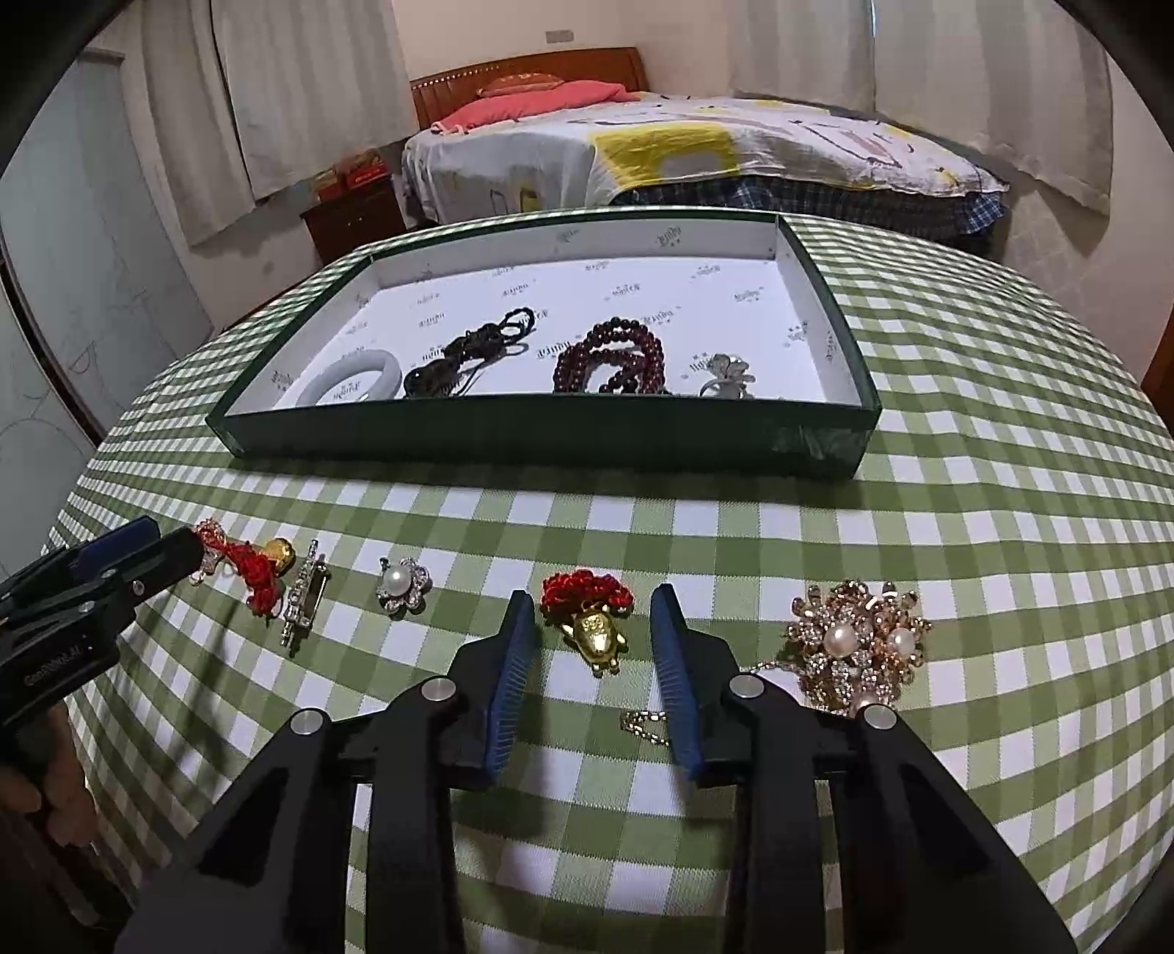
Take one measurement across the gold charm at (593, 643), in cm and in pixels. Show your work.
Real span ≈ 1.3 cm
Endpoints: (578, 651), (618, 631)
Apparent span = sqrt((618 - 578)^2 + (651 - 631)^2) = 45 px
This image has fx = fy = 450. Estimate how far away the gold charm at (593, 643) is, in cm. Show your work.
Depth = focal length * real span / apparent span = 450 * 1.3 / 45 = 13.0 cm
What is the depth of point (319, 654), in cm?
13.1
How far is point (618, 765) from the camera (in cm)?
10.2
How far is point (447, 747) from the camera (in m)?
0.07
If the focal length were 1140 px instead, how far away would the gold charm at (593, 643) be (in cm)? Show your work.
Depth = focal length * real span / apparent span = 1140 * 1.3 / 45 = 32.9 cm
